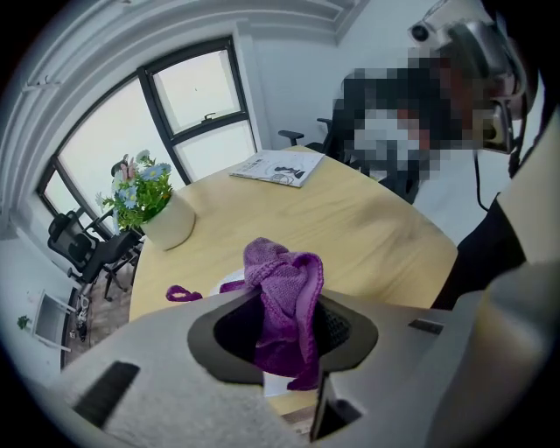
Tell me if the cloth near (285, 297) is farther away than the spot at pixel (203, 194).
No.
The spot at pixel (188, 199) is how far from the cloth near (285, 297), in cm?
Roughly 41.2 cm in a straight line.
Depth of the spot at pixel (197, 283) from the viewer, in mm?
174 mm, roughly.
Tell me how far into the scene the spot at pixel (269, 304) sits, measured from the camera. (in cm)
Depth: 7.2 cm.
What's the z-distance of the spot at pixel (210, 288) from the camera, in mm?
Somewhere near 167 mm.
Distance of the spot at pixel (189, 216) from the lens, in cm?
25.2 cm, roughly.
